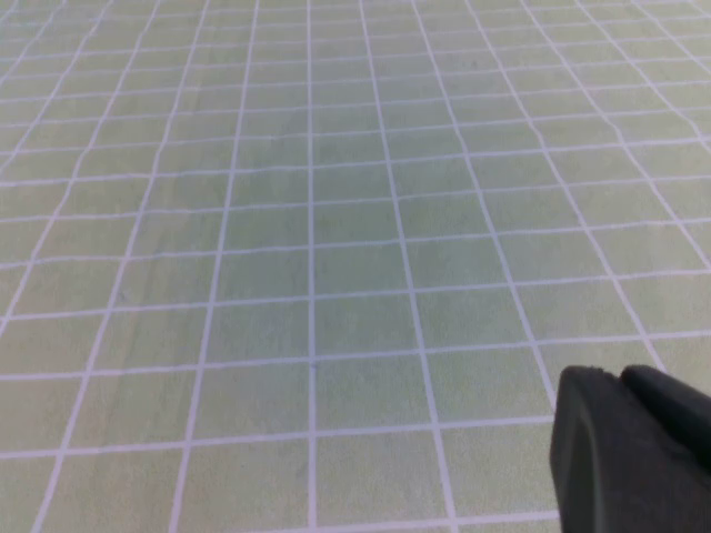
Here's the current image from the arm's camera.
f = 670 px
From where the picture was taken, pixel <436, 104> is about 18.3 inches away.
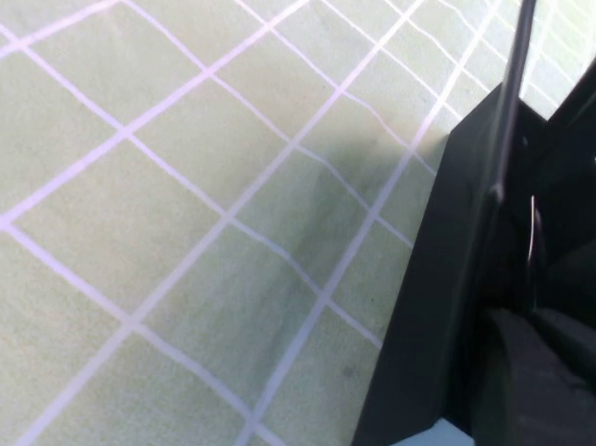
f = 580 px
From where the picture was taken, pixel <188, 62> is about 8.1 inches away.
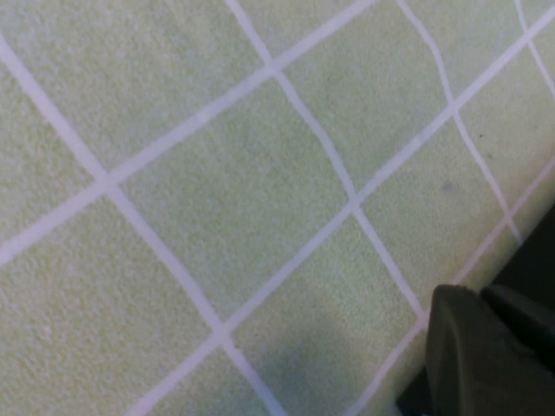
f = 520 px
From where the picture was taken, pixel <243, 228> is about 4.6 inches away.
